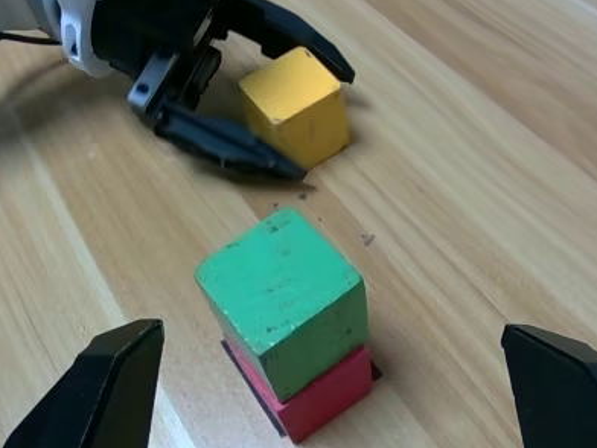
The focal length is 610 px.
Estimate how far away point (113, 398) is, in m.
0.098
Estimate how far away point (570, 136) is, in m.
0.298
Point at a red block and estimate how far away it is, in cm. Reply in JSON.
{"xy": [343, 386], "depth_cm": 22.7}
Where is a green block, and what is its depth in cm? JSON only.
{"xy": [285, 294], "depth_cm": 18.5}
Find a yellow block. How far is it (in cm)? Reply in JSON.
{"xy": [293, 96], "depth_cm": 28.9}
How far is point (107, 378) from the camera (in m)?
0.099
